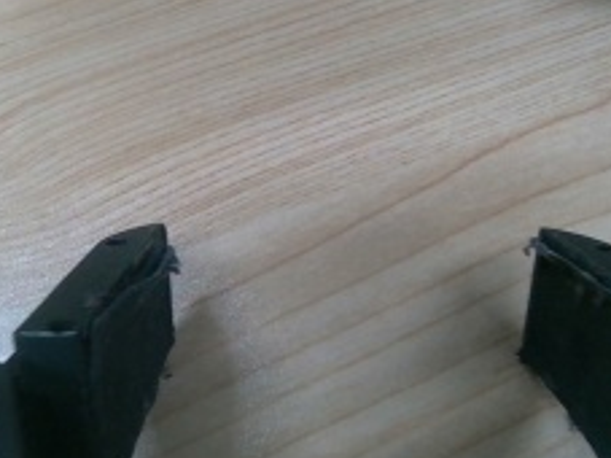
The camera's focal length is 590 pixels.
<question>Which is the far one, point <162, 367> or point <466, 98>?</question>
<answer>point <466, 98></answer>
<question>Not the pixel distance, the real one: how far is point <523, 278> from point <337, 262>?</question>
<answer>3.6 cm</answer>
<question>Report the point-to-point distance between point <275, 410> and point <138, 219>.</question>
<answer>4.8 cm</answer>
<question>Quick sanity check: point <337, 262> more than 20 cm out from the camera?</question>
<answer>no</answer>
<question>Point <138, 219> is how far from the camera?</question>
<answer>11.9 cm</answer>
